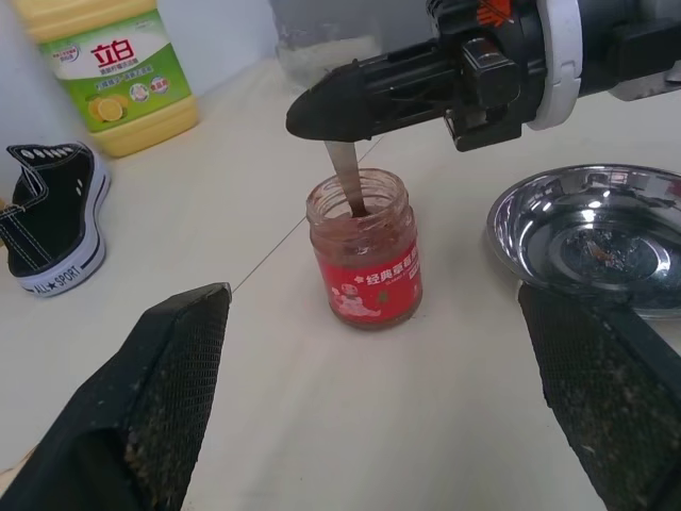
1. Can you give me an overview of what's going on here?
A robot gripper is holding a utensil that dips into an open glass jar on a pale tabletop. A shiny metal bowl sits to the right, while a black and white sneaker and a yellow bottle with a green label are on the left. Dark gripper fingers frame the bottom of the view.
2. Any idea how far the surface at 359,322 is from the surface at 308,341?
The distance is about 3.5 cm.
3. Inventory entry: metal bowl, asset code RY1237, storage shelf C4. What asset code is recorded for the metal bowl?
RY1237
4. I want to know how far the red label seen at 365,266 is from the spoon seen at 347,175.
My estimate is 4.6 cm.
5. How much farther from the camera is the surface at 308,341 than the spoon seen at 347,175?
The surface at 308,341 sits 4.3 cm further back.
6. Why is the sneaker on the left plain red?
It's actually black and white.
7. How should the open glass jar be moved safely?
Take the utensil out first, then grip the jar gently around its sides and keep it upright.
8. Please tell me the depth of the red label seen at 365,266 as seen from the camera.
Somewhere near 21.0 cm.
